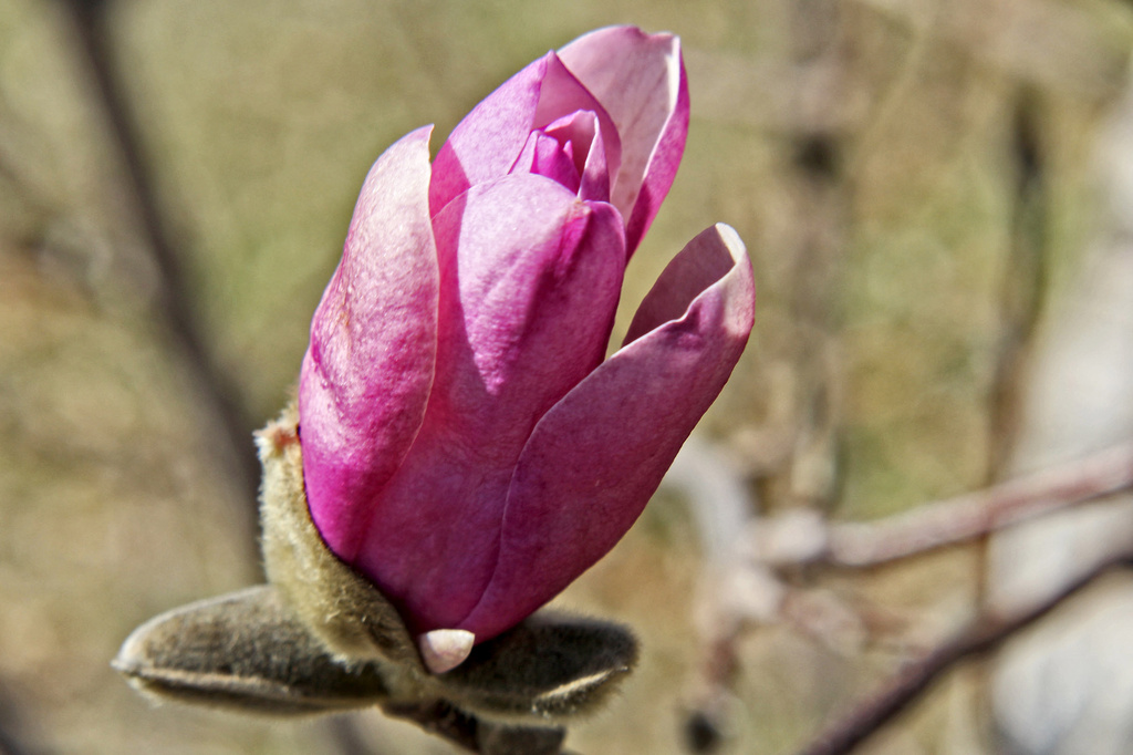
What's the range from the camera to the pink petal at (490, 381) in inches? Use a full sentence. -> In camera coordinates, the pink petal at (490, 381) has a depth of 7.1 inches.
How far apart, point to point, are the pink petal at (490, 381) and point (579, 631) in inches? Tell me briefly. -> Straight-line distance, the pink petal at (490, 381) to point (579, 631): 1.6 inches.
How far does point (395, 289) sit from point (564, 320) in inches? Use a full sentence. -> The distance of point (564, 320) from point (395, 289) is about 0.8 inches.
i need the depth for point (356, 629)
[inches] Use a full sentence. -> Point (356, 629) has a depth from the camera of 7.7 inches.
